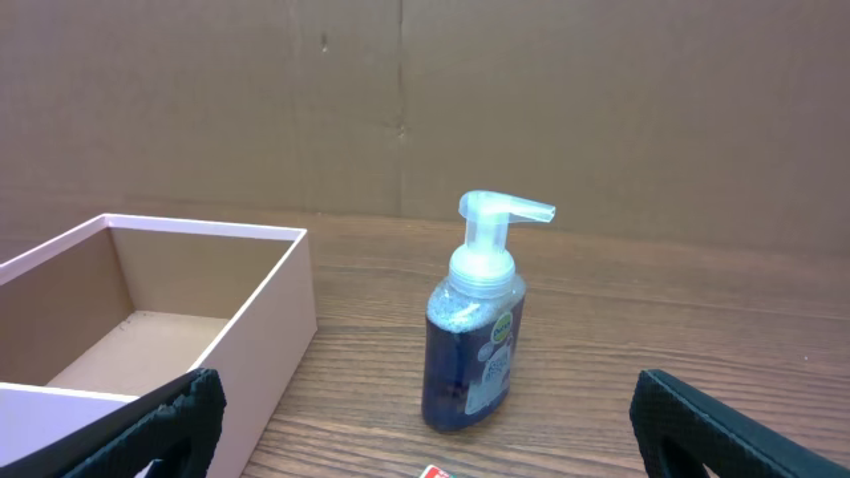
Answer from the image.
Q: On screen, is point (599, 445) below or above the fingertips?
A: In the frame, point (599, 445) is below the fingertips.
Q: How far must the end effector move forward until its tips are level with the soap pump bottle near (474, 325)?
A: 14.6 cm from the fingertips.
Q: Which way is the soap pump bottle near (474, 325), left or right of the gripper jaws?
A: Right, as far as I can tell.
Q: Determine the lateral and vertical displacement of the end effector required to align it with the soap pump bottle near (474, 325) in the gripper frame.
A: The gripper should go 3.2 cm right and 8.7 cm down.
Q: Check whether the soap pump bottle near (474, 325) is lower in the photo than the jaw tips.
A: No.
